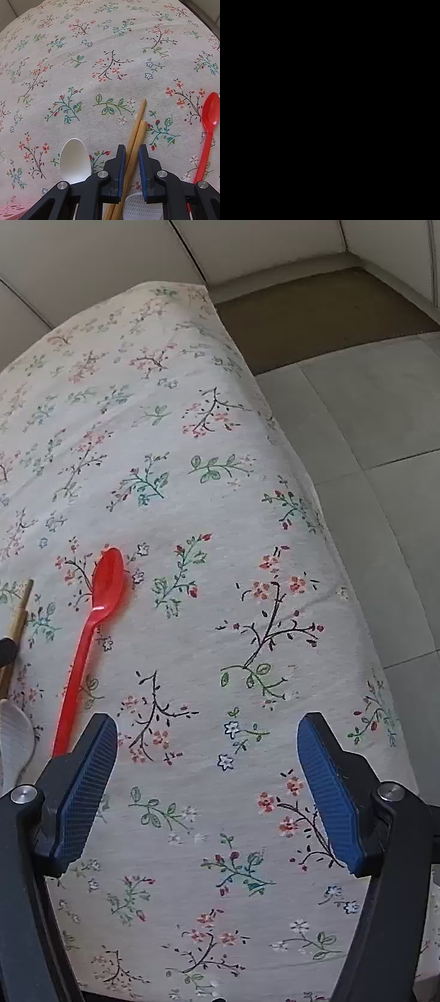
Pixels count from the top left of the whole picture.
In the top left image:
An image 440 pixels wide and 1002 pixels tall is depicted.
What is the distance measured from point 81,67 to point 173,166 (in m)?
0.17

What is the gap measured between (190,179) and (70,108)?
16.0 centimetres

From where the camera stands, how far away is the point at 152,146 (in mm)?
130

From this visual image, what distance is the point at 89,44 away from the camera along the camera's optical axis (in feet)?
0.61

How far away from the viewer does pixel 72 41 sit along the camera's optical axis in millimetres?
196

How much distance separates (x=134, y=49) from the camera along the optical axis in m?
0.17

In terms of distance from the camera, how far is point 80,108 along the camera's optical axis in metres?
0.15

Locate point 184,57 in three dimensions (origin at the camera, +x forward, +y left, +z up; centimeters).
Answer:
(15.7, -10.3, 7.7)

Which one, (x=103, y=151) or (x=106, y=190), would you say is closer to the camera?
(x=106, y=190)

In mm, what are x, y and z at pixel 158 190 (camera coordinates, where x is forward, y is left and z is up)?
(63, -26, -47)

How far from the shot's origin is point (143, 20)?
0.632ft

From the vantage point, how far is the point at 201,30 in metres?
0.17

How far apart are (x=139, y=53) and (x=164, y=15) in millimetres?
127

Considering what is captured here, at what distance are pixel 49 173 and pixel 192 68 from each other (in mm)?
227

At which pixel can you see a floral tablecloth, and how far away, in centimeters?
(111,27), 19.4 centimeters

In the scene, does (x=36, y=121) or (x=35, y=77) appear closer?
(x=36, y=121)

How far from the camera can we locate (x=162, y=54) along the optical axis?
0.536ft

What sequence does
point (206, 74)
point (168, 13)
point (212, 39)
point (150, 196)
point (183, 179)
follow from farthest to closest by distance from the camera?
1. point (168, 13)
2. point (212, 39)
3. point (206, 74)
4. point (183, 179)
5. point (150, 196)
